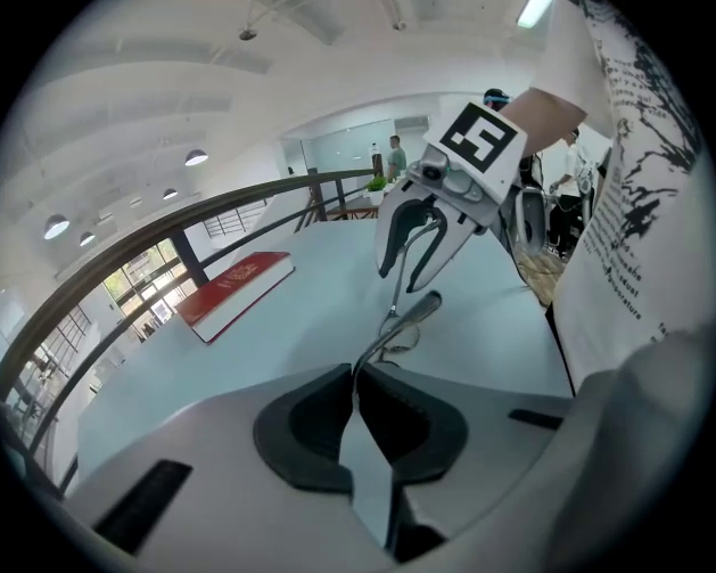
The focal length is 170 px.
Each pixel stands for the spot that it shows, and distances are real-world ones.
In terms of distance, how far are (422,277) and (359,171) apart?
226.1cm

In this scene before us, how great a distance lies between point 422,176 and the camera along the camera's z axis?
0.483 feet

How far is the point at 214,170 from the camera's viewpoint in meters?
3.50

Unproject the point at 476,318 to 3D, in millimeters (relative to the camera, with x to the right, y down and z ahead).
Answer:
(174, 47, 222)

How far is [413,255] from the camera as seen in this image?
42.1 cm

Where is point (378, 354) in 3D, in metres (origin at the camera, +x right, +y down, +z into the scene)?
(0.026, 0.086, 0.207)

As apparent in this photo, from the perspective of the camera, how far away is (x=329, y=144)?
415.0 cm

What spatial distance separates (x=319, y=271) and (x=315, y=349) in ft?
0.76

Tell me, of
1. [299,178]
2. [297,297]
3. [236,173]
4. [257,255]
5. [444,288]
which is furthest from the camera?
[236,173]

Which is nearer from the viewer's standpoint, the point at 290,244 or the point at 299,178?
the point at 290,244

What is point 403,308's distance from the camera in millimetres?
274

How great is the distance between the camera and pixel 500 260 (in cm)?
33.0

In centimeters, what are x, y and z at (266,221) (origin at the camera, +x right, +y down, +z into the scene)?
(-169.5, -120.9, 285.0)

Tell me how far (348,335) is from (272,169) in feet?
17.92

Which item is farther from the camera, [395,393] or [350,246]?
[350,246]

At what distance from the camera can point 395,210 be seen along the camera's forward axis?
184 millimetres

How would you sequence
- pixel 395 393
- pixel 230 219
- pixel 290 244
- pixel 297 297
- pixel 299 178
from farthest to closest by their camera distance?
1. pixel 230 219
2. pixel 299 178
3. pixel 290 244
4. pixel 297 297
5. pixel 395 393

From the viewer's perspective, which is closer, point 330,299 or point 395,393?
point 395,393

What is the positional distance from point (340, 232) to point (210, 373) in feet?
1.97

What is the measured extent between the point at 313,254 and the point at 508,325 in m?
0.51

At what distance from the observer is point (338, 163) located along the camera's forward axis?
4.44 metres

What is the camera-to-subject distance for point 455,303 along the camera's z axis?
0.837ft

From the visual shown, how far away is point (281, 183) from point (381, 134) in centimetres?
479.5
